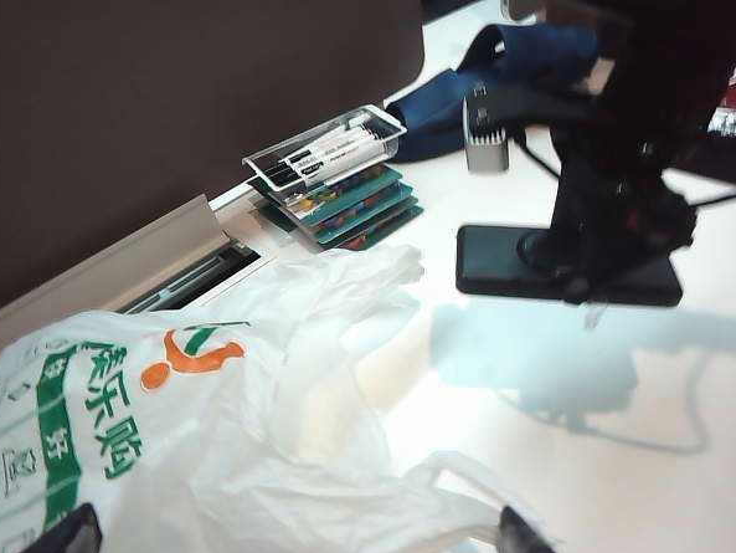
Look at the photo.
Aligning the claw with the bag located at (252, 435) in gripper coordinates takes 3.5 cm to the left and 9.4 cm down.
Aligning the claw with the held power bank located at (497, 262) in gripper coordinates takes 10.6 cm to the right and 8.3 cm down.
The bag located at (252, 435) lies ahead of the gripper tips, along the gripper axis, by 12.4 cm.
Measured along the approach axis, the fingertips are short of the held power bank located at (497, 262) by 28.2 cm.
